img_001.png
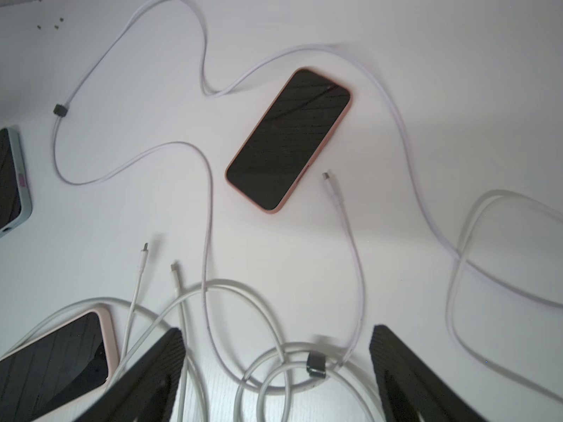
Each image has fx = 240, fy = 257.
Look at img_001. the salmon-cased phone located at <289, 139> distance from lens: 25.8 centimeters.
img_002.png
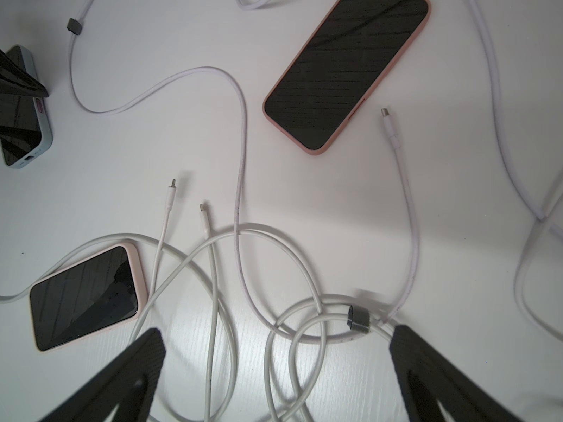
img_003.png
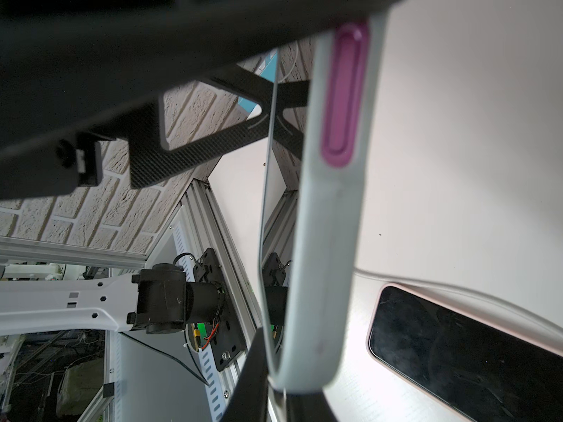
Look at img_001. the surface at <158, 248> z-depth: 27.3 centimeters.
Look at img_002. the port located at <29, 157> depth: 30.6 centimeters.
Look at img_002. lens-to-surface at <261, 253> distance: 22.3 centimeters.
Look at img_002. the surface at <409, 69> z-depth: 20.5 centimeters.
